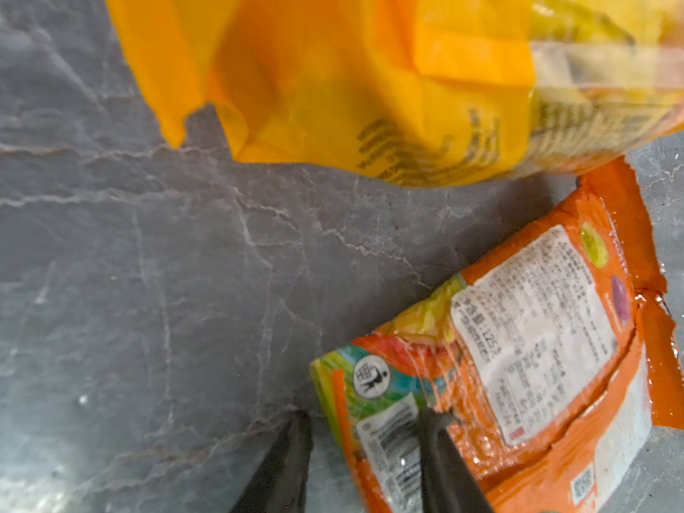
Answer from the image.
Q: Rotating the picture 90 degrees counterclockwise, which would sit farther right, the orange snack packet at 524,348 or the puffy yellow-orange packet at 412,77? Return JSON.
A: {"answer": "the orange snack packet"}
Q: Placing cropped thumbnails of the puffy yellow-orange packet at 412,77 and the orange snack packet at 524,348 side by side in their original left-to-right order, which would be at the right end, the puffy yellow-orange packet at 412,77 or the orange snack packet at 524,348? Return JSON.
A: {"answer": "the orange snack packet"}
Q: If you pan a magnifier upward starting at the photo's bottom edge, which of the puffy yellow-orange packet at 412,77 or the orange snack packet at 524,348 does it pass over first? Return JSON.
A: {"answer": "the orange snack packet"}
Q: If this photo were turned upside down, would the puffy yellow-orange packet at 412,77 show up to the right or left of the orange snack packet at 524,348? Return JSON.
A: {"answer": "right"}
